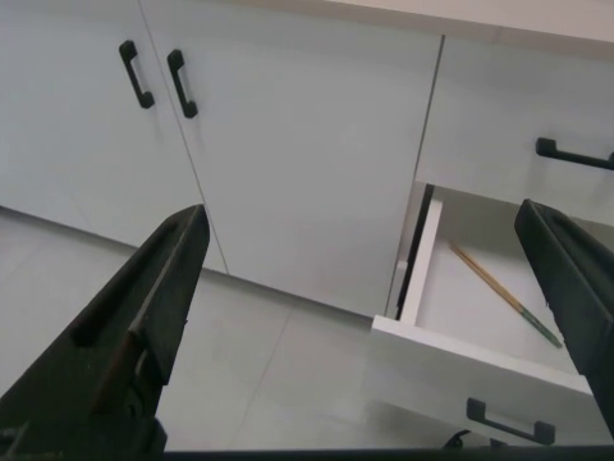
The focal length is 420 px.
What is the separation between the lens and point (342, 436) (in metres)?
0.903

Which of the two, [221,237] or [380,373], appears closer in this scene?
[380,373]

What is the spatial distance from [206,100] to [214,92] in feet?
0.081

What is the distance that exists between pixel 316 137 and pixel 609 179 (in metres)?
0.394

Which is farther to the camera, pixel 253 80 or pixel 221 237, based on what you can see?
pixel 221 237

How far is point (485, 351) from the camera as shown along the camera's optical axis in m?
0.453

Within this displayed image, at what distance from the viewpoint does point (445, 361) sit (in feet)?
1.556

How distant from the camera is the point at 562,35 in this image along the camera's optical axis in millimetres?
401

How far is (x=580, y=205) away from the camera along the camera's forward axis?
55.0cm

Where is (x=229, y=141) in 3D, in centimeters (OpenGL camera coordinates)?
(-12.6, 14.6, -69.8)

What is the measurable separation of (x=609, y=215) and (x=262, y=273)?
683mm

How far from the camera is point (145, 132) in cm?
75.4

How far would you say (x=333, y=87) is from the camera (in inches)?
21.87

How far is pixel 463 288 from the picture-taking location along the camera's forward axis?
2.302ft

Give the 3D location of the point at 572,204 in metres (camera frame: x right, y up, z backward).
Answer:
(0.362, 0.036, -0.552)

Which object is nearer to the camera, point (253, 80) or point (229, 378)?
point (253, 80)

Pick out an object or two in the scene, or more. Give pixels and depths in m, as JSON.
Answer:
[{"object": "chopsticks", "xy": [503, 295], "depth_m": 0.689}]

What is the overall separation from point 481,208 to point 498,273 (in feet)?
0.491
